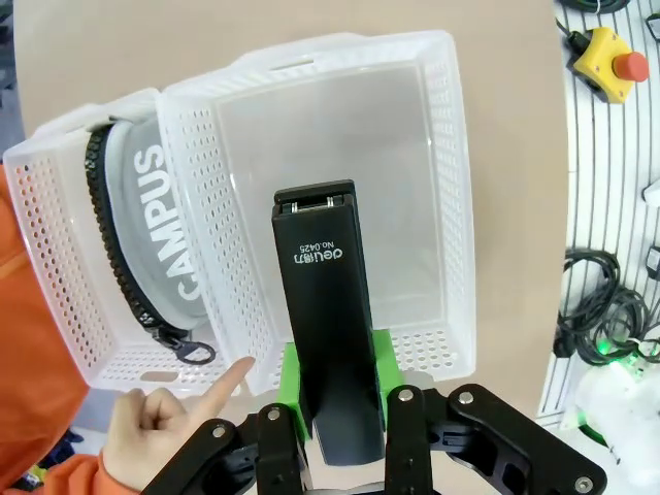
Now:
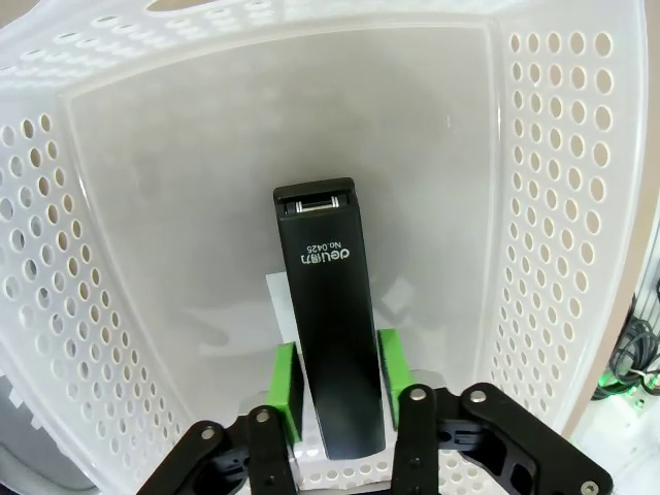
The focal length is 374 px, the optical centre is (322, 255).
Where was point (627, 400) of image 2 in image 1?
[627, 369]
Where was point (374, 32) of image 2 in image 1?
[359, 74]
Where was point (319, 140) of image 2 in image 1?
[336, 125]
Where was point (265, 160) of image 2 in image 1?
[311, 134]
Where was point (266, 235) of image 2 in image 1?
[312, 170]
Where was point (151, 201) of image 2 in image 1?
[257, 152]
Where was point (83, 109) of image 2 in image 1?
[226, 108]
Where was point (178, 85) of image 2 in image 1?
[272, 99]
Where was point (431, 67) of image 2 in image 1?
[389, 88]
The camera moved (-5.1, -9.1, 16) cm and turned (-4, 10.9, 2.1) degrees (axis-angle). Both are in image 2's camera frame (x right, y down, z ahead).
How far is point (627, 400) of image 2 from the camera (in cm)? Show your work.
In image 1: (627, 369)
Lens distortion: too large to triangulate
Depth ≈ 41.8 cm
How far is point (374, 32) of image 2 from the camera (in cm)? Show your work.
In image 1: (359, 74)
Lens distortion: too large to triangulate
Depth ≈ 13.1 cm
